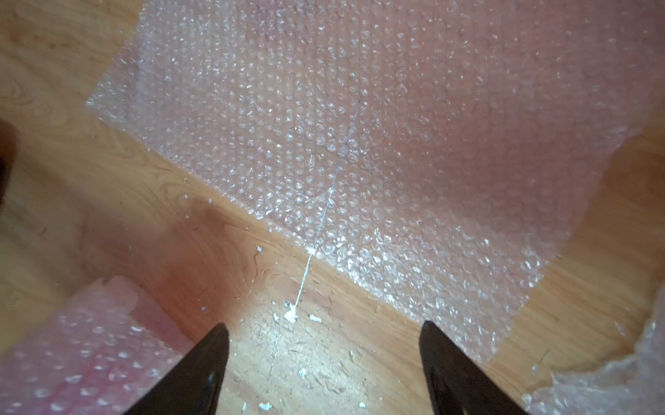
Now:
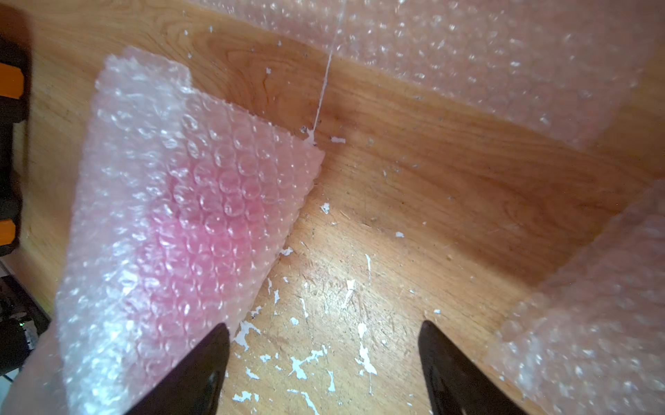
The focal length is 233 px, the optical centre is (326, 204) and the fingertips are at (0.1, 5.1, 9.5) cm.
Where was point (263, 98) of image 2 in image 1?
[253, 269]
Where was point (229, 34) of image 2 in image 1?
[227, 210]
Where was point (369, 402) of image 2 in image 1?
out of view
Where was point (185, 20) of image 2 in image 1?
[186, 186]
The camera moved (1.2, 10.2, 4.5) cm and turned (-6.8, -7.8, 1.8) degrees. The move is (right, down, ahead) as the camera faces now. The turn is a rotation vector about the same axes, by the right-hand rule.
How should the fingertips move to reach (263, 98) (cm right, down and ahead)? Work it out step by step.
In image 1: (253, 269)
Lens distortion: small, but non-square pixels can throw off triangulation
Depth by eye ≈ 16.9 cm
Right of the camera ≈ -4.6 cm
Down from the camera ≈ -7.2 cm
From the fingertips = (right, down, depth) - fingertips = (-4.6, -7.2, 16.9) - (0.1, 5.1, 9.5) = (-4.7, -12.3, 7.4) cm
If I closed now, would that point be between the fingertips? no
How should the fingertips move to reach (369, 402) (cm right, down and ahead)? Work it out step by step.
In image 1: out of view, so can't triangulate
Depth by eye ≈ 15.8 cm
Right of the camera ≈ 2.9 cm
Down from the camera ≈ 12.5 cm
From the fingertips = (right, down, depth) - fingertips = (2.9, 12.5, 15.8) - (0.1, 5.1, 9.5) = (2.8, 7.4, 6.3) cm
If I closed now, would that point be between the fingertips? no
